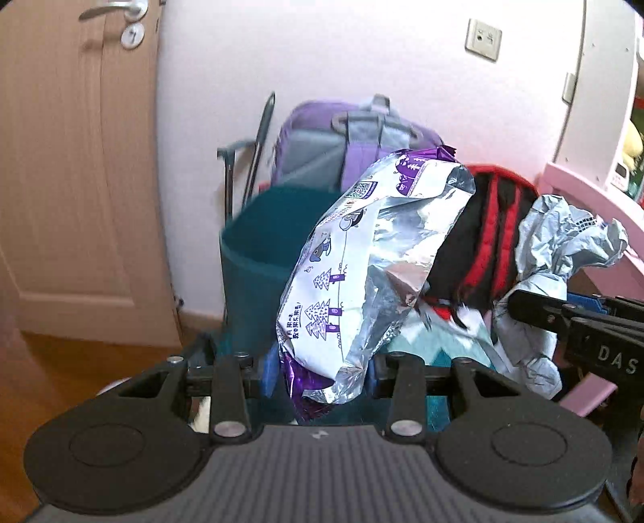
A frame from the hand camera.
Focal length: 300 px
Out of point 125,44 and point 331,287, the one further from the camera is point 125,44.
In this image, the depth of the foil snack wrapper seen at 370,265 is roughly 11.9 cm.
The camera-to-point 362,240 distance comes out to 12.1 cm.
